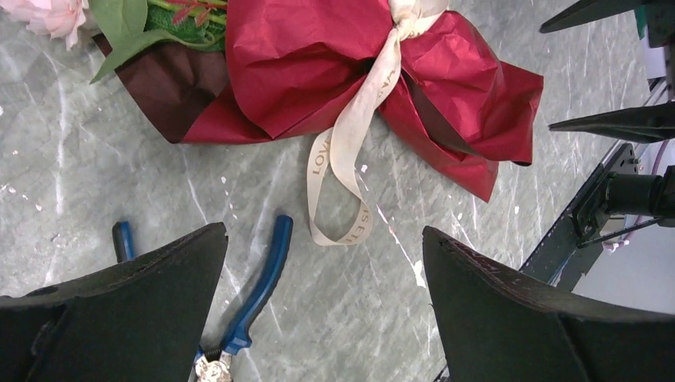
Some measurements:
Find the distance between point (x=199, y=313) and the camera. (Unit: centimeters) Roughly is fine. 12 cm
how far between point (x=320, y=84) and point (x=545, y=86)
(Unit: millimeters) 365 mm
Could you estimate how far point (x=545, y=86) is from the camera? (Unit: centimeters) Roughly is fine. 46 cm
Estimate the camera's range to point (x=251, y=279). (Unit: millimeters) 277 mm
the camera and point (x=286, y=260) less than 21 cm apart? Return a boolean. false
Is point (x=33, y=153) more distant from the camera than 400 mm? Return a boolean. false
